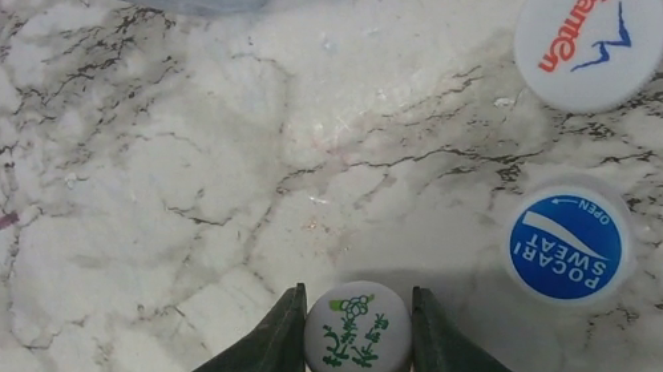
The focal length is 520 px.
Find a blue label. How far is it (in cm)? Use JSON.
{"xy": [564, 241], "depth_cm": 11.8}
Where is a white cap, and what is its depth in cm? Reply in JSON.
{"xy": [593, 25], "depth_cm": 11.0}
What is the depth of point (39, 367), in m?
0.242
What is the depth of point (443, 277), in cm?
14.8
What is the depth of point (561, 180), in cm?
13.0
